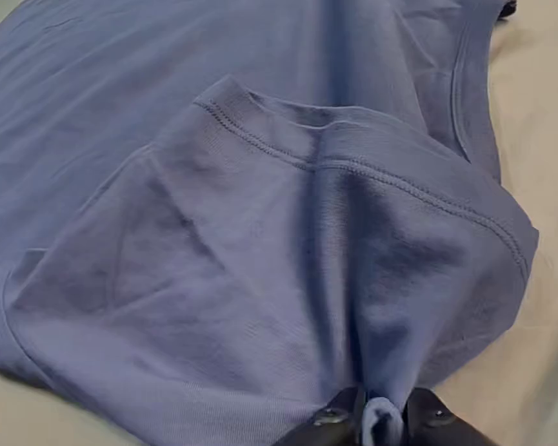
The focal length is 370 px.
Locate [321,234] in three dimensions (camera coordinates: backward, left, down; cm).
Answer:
(-13.6, -1.6, 0.4)

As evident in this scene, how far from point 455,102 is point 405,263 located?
9.7 cm

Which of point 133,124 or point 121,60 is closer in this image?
point 133,124

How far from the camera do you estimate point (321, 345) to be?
0.120 metres

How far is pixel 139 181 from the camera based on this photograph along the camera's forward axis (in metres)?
0.163

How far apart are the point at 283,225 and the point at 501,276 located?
3.42 inches

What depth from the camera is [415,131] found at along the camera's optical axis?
0.148 metres

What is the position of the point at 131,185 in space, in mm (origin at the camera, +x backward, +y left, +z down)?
(-163, 69, -17)

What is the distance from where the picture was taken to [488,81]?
166 mm

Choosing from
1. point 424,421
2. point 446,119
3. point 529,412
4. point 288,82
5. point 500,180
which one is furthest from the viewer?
point 288,82

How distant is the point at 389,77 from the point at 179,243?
0.128 m

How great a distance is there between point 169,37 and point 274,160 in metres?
0.160

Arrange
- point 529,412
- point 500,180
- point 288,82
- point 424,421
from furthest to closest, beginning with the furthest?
point 288,82 > point 500,180 > point 529,412 > point 424,421

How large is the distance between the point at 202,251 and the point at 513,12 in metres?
0.256

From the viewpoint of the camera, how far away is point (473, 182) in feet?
0.409

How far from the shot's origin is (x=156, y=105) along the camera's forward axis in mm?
210

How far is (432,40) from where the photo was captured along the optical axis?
0.626 feet

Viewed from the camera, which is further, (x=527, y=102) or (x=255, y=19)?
(x=255, y=19)

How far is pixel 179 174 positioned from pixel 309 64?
9.8cm

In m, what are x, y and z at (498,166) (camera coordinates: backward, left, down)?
(-0.139, -0.095, -0.026)

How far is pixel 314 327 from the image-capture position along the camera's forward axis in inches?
4.90

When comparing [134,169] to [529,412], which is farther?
[134,169]

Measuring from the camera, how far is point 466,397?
0.355 ft
